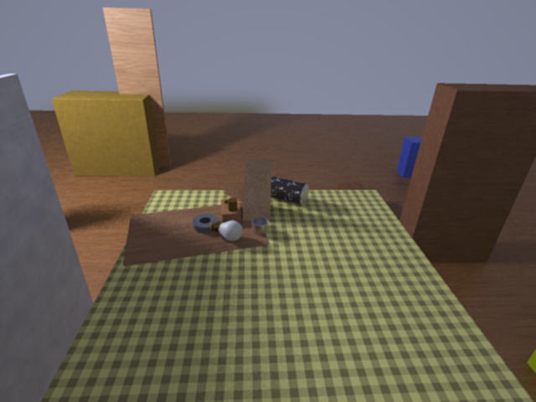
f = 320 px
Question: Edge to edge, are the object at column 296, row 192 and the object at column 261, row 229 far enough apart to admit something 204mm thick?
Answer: No

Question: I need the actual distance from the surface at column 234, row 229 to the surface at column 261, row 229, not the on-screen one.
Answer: 77mm

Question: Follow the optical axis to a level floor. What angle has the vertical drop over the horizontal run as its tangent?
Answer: 29°

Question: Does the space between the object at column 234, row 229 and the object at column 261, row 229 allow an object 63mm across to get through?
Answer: No

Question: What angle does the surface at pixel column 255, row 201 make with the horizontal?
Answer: 59°

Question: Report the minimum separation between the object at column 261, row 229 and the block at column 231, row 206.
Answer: 46mm

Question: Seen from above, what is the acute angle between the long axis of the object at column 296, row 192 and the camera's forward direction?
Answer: 64°

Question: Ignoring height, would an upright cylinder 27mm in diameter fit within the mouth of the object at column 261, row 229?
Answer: Yes

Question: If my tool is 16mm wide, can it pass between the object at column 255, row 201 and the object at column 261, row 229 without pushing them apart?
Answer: Yes

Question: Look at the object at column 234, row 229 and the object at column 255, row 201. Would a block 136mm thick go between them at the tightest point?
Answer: No

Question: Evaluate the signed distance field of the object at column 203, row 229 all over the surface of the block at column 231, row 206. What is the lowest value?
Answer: 11mm

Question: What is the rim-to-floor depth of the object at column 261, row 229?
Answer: 25mm

